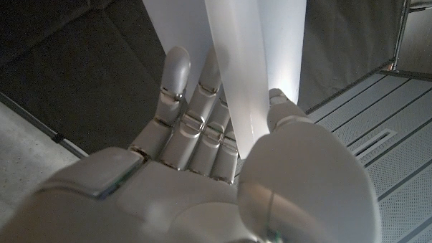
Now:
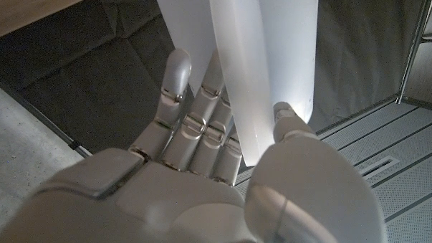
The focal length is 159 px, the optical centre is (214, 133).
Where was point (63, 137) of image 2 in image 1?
[44, 130]
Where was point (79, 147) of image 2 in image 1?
[63, 140]
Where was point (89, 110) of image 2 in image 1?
[71, 97]
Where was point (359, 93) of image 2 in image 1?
[354, 61]
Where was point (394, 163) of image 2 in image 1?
[391, 135]
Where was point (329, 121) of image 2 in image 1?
[326, 94]
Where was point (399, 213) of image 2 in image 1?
[402, 183]
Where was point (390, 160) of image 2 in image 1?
[388, 133]
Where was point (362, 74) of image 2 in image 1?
[356, 41]
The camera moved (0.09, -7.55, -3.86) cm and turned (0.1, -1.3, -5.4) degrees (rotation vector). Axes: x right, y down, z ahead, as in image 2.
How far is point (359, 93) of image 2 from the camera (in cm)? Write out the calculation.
In image 1: (354, 61)
Lens distortion: small, but non-square pixels can throw off triangulation
Estimated depth: about 84.7 cm
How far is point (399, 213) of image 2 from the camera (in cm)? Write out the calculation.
In image 1: (402, 183)
Lens distortion: small, but non-square pixels can throw off triangulation
Estimated depth: about 114.3 cm
